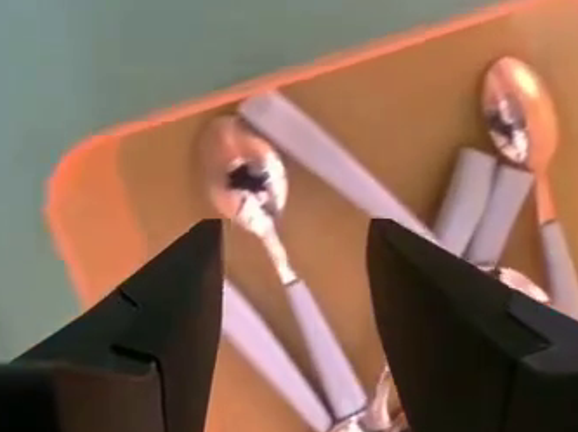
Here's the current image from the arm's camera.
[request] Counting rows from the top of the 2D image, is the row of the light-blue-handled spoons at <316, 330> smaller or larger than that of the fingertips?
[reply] The row number is larger for the light-blue-handled spoons at <316, 330>.
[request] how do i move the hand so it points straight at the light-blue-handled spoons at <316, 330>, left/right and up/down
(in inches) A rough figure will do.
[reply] Needs 1 inch right and 4 inches down to point at the light-blue-handled spoons at <316, 330>.
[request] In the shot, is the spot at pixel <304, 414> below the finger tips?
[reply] Yes.
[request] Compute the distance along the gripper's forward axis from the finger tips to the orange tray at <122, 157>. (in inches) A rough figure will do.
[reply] Something like 4 inches.
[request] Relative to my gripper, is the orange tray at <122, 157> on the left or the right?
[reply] Left for the orange tray at <122, 157>.
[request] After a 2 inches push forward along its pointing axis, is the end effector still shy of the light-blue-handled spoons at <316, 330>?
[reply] Yes.
